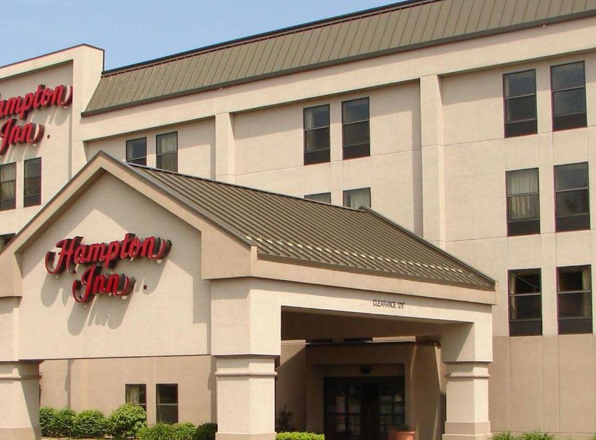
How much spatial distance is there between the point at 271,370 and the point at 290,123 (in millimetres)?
15967

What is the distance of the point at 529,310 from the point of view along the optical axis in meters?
34.6

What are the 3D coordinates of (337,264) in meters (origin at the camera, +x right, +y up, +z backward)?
(0.99, -1.12, -27.32)

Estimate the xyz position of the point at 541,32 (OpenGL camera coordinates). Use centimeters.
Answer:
(759, 584, -3429)

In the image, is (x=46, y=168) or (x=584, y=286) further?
(x=46, y=168)

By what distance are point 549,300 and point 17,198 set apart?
986 inches

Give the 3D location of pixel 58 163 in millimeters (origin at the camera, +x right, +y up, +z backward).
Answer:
(-10327, 2421, -46684)

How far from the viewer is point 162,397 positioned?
41754mm

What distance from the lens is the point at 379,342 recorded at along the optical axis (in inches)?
1434

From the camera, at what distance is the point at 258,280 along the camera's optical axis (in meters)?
25.1

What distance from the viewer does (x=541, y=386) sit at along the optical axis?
112ft

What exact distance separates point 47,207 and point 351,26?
568 inches

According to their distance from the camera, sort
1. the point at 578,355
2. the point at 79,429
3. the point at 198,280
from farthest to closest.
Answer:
the point at 79,429 → the point at 578,355 → the point at 198,280

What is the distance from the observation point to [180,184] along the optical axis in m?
28.6

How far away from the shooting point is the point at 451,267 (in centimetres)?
3358

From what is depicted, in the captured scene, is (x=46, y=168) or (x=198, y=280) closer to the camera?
(x=198, y=280)

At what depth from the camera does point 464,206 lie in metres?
35.9

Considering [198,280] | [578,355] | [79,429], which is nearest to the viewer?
[198,280]

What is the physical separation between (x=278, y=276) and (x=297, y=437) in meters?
3.74

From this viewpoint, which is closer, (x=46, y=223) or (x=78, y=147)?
(x=46, y=223)

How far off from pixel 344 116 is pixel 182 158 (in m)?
7.56

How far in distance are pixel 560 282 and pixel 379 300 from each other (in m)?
8.07

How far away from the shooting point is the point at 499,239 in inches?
1387
